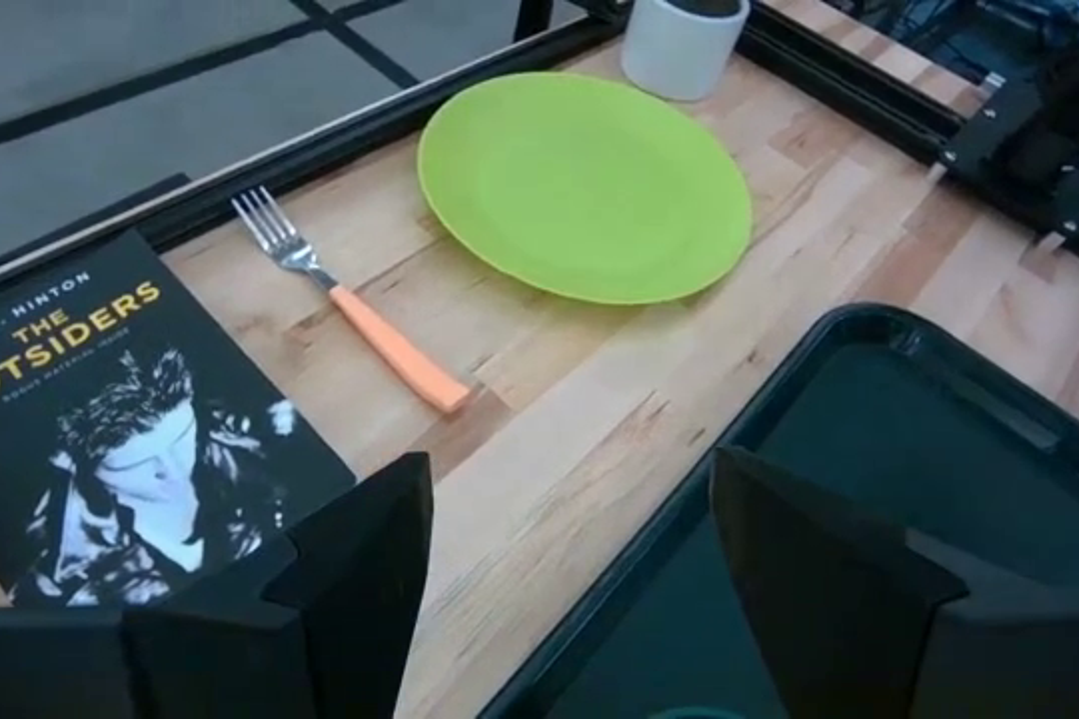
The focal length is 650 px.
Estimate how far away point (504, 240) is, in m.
0.454
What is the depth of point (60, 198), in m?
1.700
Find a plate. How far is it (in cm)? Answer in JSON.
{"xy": [582, 186], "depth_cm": 50.2}
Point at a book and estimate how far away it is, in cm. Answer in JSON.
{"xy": [126, 458], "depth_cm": 31.5}
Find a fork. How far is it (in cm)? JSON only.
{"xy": [280, 240], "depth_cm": 42.7}
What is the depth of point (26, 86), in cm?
192.8
